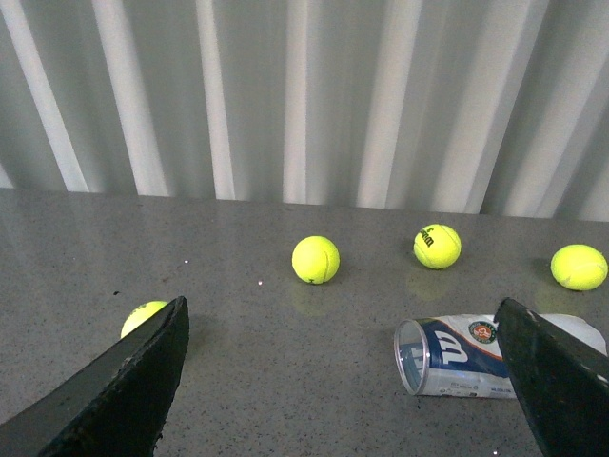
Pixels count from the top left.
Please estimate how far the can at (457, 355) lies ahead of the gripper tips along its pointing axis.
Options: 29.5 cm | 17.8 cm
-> 17.8 cm
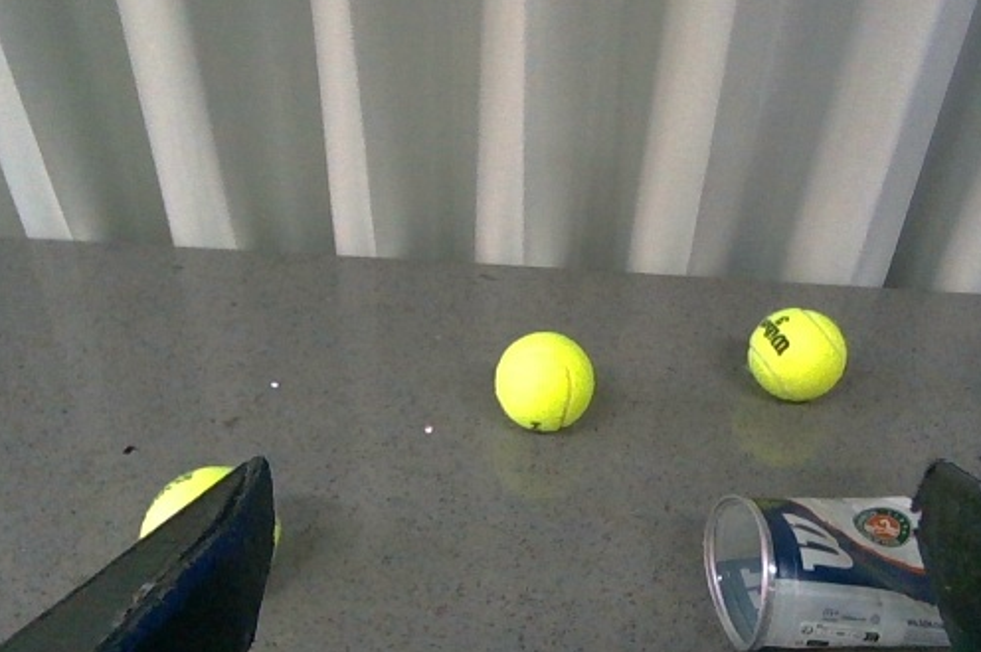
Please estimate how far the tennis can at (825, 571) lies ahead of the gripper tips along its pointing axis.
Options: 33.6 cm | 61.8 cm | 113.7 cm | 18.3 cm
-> 18.3 cm
